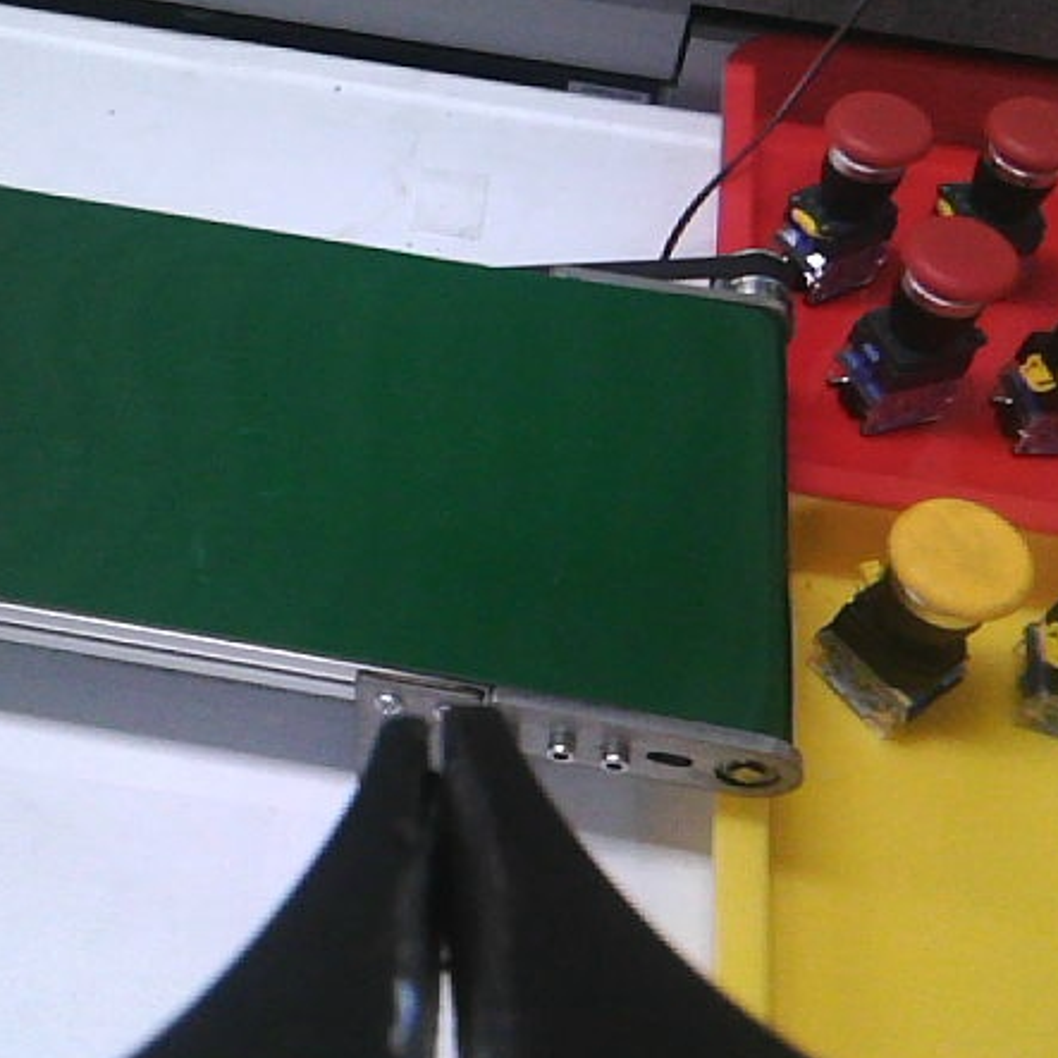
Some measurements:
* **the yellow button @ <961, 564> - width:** 0.037 m
